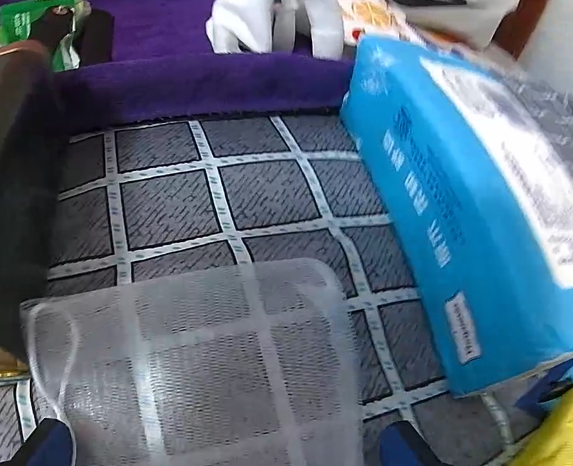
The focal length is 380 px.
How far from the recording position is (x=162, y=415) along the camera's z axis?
0.328ft

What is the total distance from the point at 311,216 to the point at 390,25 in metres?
0.160

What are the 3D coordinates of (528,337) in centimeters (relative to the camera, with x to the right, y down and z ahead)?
(7.1, 2.5, 8.9)

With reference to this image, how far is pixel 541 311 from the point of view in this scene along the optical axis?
0.089m

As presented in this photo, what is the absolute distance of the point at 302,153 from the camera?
18.0 cm

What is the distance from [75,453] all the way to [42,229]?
8.0 centimetres

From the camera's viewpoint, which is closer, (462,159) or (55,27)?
(462,159)

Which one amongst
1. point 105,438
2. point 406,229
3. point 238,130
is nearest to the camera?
point 105,438

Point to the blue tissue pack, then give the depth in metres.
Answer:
[483, 224], 0.108 metres

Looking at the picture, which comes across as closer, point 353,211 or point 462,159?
point 462,159

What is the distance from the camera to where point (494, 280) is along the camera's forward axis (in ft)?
0.340

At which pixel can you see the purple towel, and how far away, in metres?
(173, 72), 0.154 metres

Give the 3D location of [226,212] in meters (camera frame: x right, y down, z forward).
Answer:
(-0.024, -0.009, 0.151)

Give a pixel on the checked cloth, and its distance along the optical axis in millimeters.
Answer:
[234,199], 155 millimeters

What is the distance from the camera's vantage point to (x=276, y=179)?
0.166m

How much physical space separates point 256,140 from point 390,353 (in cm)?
11.4

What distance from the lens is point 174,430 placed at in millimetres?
98

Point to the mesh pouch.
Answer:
(197,400)

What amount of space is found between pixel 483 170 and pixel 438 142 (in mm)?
19

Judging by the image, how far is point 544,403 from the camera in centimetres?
12.9

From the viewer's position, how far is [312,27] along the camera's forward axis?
0.647 ft
